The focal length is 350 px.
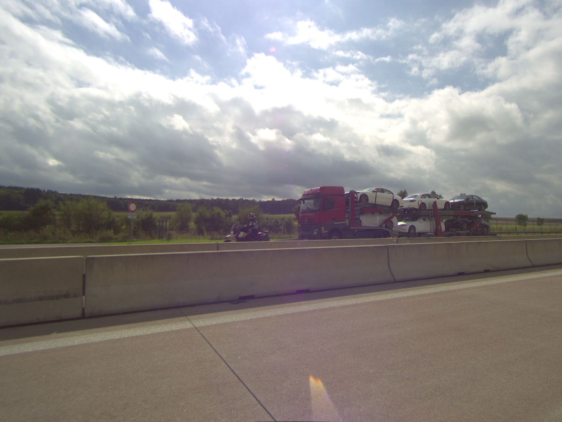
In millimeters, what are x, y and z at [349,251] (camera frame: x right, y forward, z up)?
(1481, 7393, -849)

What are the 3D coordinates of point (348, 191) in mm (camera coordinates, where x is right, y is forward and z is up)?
(4415, 22361, 1231)

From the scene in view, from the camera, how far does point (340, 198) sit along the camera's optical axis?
2204 centimetres

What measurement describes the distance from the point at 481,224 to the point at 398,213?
9.70m

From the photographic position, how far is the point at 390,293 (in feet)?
21.2

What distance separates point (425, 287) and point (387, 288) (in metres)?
0.82

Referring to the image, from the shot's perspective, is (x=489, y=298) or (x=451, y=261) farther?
(x=451, y=261)

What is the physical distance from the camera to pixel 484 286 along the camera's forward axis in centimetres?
714

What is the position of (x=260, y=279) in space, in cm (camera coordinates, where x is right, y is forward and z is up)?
(-37, 631, -119)

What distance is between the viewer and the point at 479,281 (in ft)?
25.4

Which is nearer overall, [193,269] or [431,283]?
[193,269]

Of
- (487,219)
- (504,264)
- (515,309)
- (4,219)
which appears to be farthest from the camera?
(4,219)

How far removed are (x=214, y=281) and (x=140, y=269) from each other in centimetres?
120

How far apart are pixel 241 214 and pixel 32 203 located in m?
35.8

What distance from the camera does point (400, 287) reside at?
688 cm

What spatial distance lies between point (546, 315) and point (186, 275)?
571cm

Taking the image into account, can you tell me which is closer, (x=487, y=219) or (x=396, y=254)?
(x=396, y=254)

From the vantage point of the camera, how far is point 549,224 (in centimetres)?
5753

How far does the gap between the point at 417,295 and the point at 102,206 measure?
62.5m

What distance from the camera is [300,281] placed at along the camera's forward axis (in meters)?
6.71

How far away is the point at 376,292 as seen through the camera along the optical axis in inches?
259

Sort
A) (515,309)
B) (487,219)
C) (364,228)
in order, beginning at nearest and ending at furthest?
1. (515,309)
2. (364,228)
3. (487,219)

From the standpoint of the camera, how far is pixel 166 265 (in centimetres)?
560
